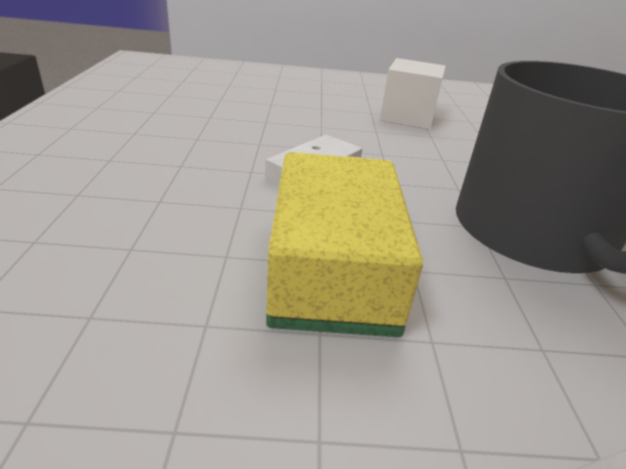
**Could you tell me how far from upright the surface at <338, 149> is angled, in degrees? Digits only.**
90

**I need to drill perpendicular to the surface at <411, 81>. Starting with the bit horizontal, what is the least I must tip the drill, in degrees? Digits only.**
0

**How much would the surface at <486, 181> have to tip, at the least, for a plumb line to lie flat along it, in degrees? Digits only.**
0

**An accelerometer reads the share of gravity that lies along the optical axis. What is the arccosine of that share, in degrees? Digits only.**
56

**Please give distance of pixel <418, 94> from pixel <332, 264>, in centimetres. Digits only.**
26

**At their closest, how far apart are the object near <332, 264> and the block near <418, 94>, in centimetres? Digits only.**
17

